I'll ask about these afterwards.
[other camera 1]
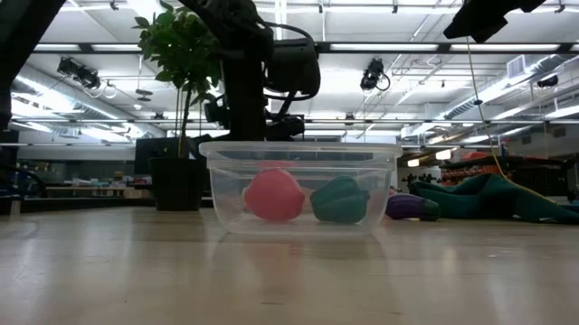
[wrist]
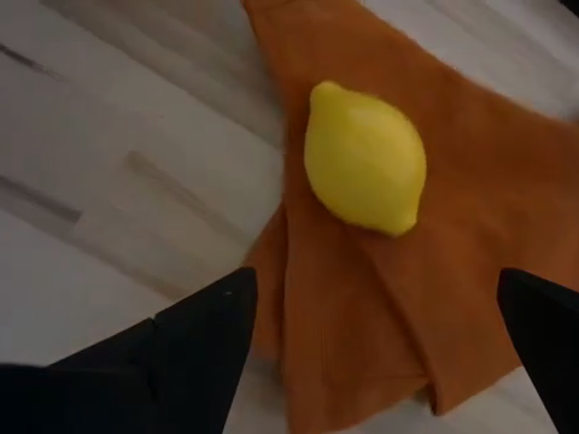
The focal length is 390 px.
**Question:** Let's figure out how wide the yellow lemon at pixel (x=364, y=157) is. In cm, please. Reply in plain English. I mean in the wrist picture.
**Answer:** It's about 4.5 cm across.

